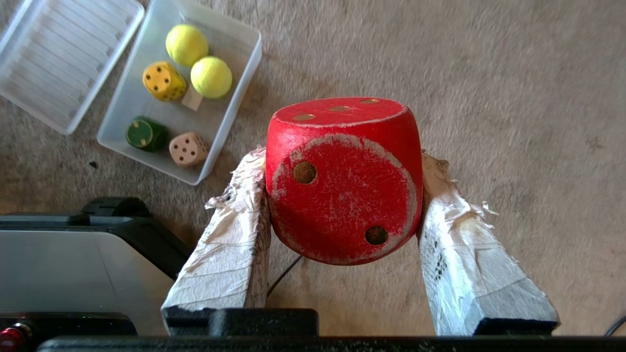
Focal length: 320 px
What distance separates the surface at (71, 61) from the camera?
57.5 centimeters
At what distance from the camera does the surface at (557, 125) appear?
59.1 centimeters
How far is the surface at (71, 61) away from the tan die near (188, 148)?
28.5 centimeters
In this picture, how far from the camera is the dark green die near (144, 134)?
53.4 centimeters
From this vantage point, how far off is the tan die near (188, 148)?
53.7 centimeters
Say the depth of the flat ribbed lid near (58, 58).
57.4 centimeters
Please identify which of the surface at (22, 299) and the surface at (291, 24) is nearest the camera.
The surface at (22, 299)
